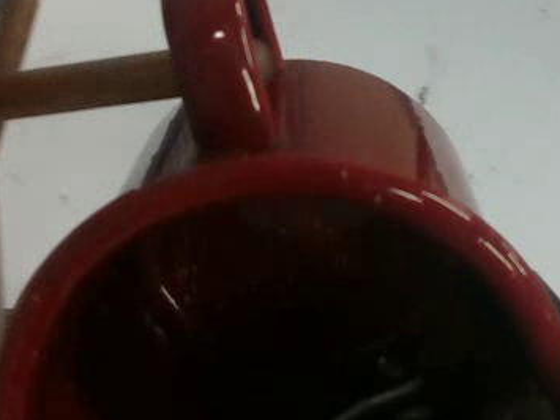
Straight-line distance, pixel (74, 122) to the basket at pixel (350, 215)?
Can't see any basket

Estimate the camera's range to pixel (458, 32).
25 inches

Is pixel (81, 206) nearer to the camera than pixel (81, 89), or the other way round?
Pixel (81, 89)

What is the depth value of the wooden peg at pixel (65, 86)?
7 inches

